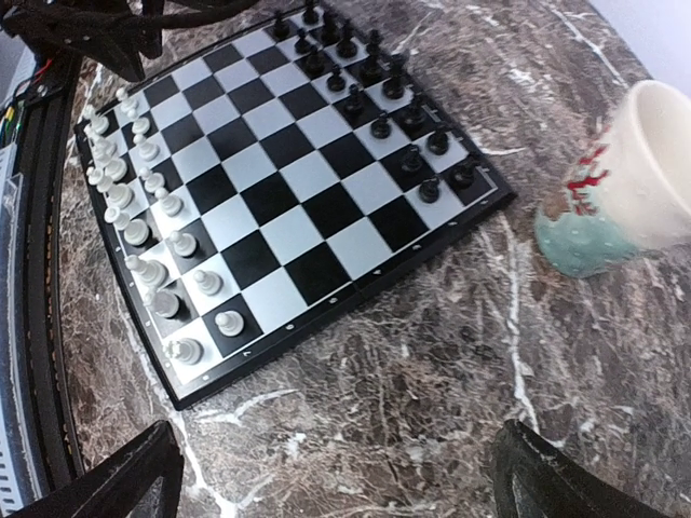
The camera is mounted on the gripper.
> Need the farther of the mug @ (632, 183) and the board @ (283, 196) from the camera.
The board
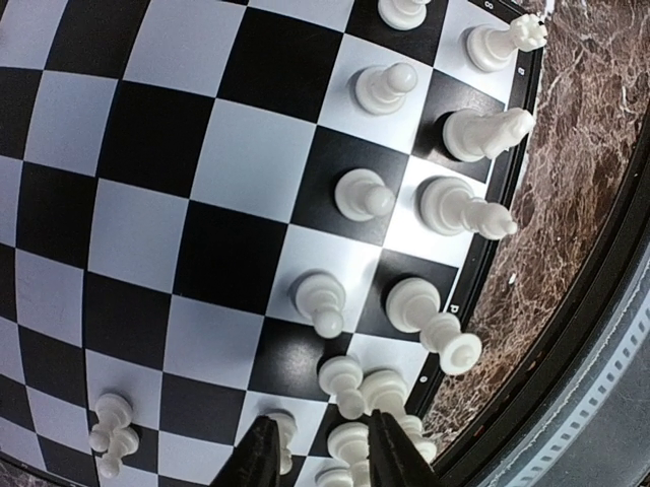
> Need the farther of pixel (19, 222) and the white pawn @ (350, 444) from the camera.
The white pawn @ (350, 444)
